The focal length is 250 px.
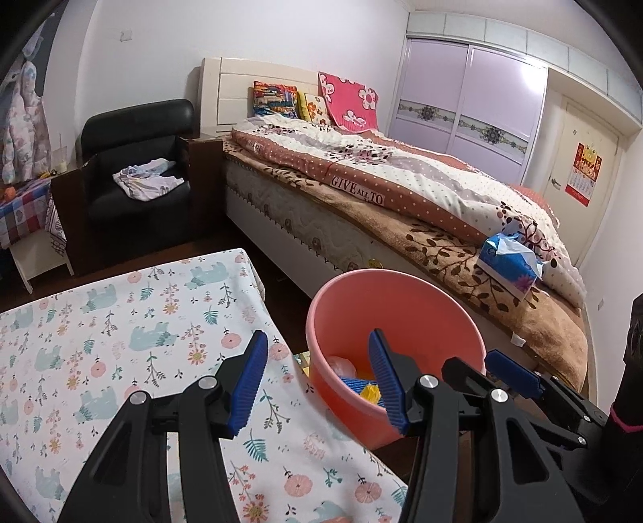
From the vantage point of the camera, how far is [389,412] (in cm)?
8.0

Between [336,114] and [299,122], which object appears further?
[336,114]

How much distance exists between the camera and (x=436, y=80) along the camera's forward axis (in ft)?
6.51

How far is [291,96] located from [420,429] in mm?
2069

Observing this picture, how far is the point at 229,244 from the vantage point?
49.69 inches

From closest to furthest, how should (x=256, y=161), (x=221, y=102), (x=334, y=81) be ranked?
(x=256, y=161), (x=221, y=102), (x=334, y=81)

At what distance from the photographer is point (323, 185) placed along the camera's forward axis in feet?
2.38

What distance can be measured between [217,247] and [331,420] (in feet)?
3.95

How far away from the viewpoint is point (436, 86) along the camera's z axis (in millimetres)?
2019

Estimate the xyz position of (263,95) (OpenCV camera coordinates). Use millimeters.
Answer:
(-403, -1270, 1405)

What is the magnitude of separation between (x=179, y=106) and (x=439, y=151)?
2.61 m

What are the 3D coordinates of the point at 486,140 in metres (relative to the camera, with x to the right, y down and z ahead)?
(1.723, -1.378, 1.856)

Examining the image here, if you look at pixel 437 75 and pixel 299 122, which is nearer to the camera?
pixel 299 122

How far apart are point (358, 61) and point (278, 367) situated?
2829 millimetres

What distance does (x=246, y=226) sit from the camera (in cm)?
114.0

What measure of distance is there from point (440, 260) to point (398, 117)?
2.95 meters

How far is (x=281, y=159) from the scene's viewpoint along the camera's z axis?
2.799ft

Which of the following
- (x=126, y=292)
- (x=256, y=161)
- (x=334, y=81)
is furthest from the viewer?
(x=334, y=81)

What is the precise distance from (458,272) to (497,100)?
2.57 metres

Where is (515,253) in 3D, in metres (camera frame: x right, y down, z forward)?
(0.371, -0.039, 0.363)

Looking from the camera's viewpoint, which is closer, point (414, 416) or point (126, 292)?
point (414, 416)

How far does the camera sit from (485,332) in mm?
427

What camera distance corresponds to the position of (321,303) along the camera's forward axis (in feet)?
0.94
